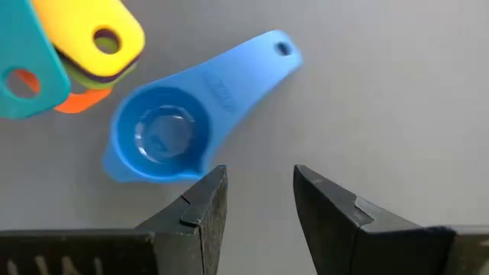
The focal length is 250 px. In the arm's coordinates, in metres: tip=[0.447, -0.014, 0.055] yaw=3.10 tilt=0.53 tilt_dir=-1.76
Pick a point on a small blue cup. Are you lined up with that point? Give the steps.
Small blue cup: pixel (160, 137)
Spot straight below the gripper: (250, 180)
Gap right in the picture ≈ -0.058 m
Gap up in the picture ≈ 0.027 m
Picture right, in the arm's axes = (cos(yaw), sin(yaw)) = (cos(3.10), sin(3.10)) = (-0.999, 0.042)
Picture up, in the arm's axes = (-sin(yaw), cos(yaw)) = (-0.042, -0.999)
Move = gap right · picture right + gap up · picture up = -0.058 · (-0.999, 0.042) + 0.027 · (-0.042, -0.999) = (0.057, -0.029) m
New position = tip + move = (0.447, -0.014) + (0.057, -0.029) = (0.504, -0.043) m
Distance to move = √(0.057² + (-0.029)²) = 0.064 m
Lined up (within 0.02 m)? 0.064 ≥ 0.02, so no
